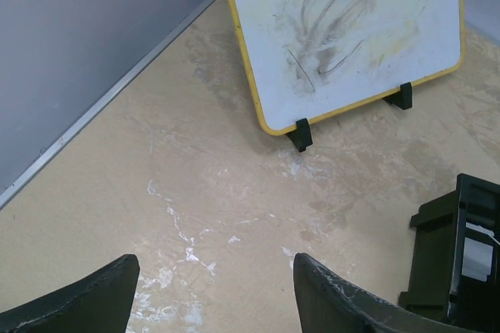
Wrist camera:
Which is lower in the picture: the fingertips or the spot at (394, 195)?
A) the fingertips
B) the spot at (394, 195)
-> A) the fingertips
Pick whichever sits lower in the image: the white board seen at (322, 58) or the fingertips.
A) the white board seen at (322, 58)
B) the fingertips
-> B) the fingertips
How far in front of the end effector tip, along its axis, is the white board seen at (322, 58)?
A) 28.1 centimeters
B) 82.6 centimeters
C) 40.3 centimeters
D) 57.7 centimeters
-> A) 28.1 centimeters
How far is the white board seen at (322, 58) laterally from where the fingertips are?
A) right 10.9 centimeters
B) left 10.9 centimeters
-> A) right 10.9 centimeters
